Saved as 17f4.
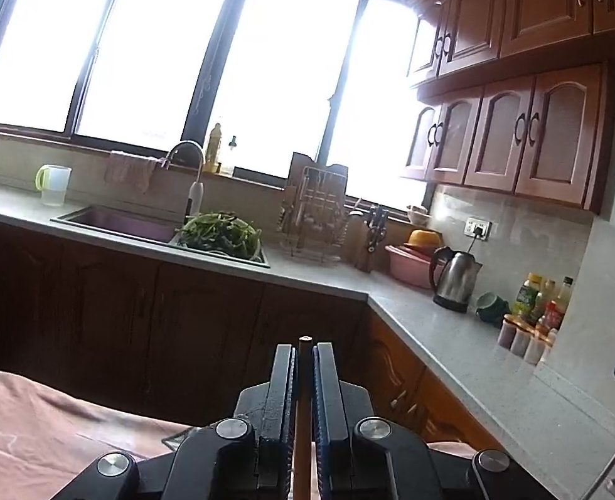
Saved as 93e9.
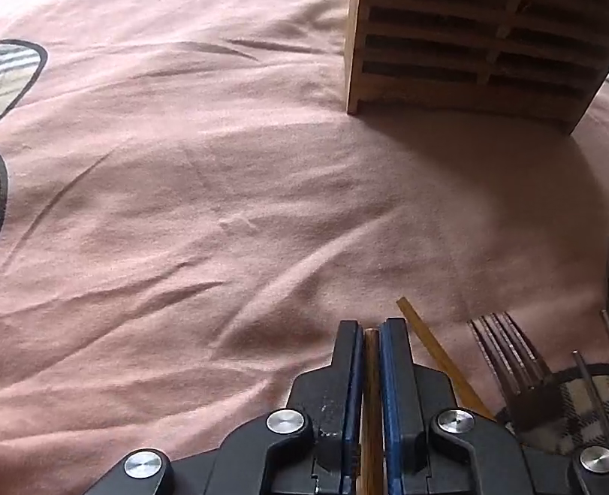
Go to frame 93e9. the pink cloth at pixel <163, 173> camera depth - 0.2 metres
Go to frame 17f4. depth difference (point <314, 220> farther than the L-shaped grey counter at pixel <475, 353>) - 0.7 metres
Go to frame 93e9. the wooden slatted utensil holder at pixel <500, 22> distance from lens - 0.2 metres
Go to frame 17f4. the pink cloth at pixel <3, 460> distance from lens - 0.3 metres
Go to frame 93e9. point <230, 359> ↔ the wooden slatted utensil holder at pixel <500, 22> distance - 0.2 metres
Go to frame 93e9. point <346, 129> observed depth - 0.2 metres
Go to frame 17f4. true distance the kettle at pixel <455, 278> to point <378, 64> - 1.3 metres
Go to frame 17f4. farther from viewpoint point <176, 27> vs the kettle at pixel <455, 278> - point <176, 27>
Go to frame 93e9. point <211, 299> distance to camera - 0.2 metres
